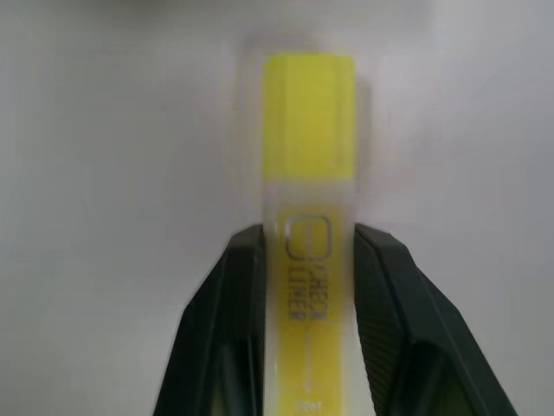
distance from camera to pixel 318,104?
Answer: That's 83 mm.
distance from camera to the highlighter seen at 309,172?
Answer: That's 86 mm.
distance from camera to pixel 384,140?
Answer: That's 112 mm.
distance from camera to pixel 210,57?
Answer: That's 109 mm.
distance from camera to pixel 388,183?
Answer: That's 112 mm.
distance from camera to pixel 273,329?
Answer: That's 86 mm.
